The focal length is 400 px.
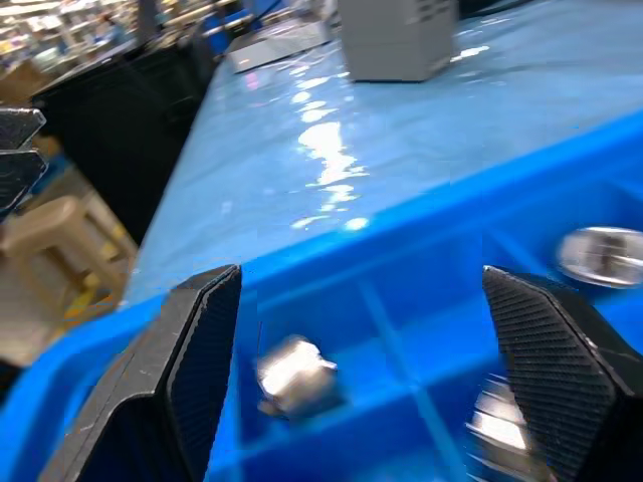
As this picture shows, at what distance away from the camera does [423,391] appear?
11.1cm

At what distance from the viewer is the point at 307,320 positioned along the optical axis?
0.480ft

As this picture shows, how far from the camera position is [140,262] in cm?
30.2

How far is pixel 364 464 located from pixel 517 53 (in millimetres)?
437

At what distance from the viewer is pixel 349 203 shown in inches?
10.88

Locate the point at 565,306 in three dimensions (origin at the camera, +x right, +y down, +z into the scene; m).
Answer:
(0.047, 0.011, 0.075)

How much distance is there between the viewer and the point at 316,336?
149 mm

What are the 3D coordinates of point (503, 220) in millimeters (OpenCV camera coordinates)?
(70, -9, 147)

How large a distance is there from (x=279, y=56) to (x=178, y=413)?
78.6cm

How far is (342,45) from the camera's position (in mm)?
467

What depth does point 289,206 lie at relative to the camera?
298 mm

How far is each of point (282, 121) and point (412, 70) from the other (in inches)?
6.04

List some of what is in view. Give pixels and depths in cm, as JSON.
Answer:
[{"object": "roller", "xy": [291, 371], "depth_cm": 13.2}]

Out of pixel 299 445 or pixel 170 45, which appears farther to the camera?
pixel 170 45

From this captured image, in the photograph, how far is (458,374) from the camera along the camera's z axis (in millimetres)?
111

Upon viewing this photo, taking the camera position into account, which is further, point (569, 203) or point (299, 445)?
point (569, 203)

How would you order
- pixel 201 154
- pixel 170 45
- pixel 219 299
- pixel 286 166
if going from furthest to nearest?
pixel 170 45
pixel 201 154
pixel 286 166
pixel 219 299

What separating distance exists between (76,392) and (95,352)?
0.055ft
